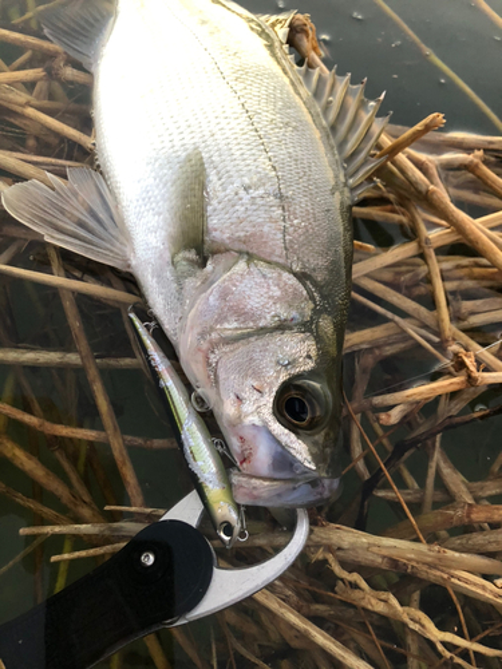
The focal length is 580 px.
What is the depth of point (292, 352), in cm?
24.8
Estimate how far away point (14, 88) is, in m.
0.39
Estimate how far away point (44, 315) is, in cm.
33.8
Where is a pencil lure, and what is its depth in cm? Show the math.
Pixel: (193, 440)
Edge pixels: (131, 312), (233, 542)
Span in the image = √((233 − 131)² + (542 − 312)²) = 252 px
True span ≈ 11.5 cm
Depth = focal length × true span ÷ span in the image = 580 × 11.5 ÷ 252 = 26.5 cm
